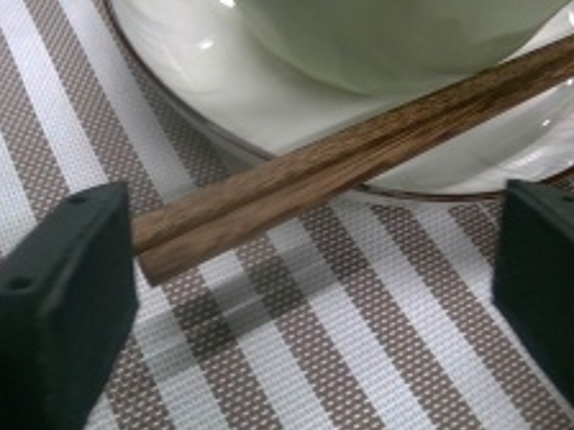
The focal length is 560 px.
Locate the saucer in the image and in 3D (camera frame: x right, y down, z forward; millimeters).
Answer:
[539,119], at (85, -33, 189)

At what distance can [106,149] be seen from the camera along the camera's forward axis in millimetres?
169

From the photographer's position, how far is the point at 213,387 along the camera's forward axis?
139 millimetres

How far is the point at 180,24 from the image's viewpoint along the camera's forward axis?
0.622 ft

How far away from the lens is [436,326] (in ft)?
0.52

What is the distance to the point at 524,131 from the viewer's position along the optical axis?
18.4 centimetres

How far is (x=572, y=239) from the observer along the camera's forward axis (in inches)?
3.12

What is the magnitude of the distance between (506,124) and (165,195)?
4.55 inches

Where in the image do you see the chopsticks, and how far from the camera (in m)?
(436, 119), 0.146 m

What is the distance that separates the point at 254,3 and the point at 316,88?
4.9 cm

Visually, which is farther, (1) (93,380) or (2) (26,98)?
(2) (26,98)

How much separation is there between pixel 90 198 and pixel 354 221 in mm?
100

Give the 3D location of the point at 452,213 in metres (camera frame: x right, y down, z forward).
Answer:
(0.052, -0.001, 0.180)

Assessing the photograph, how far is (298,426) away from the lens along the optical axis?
0.454 ft

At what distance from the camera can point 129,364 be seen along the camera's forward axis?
138mm

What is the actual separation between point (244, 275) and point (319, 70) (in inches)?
2.47

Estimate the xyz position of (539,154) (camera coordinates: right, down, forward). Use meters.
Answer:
(0.075, -0.018, 0.168)

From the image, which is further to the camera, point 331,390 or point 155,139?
point 155,139

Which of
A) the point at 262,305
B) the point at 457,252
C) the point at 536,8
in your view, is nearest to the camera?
the point at 536,8
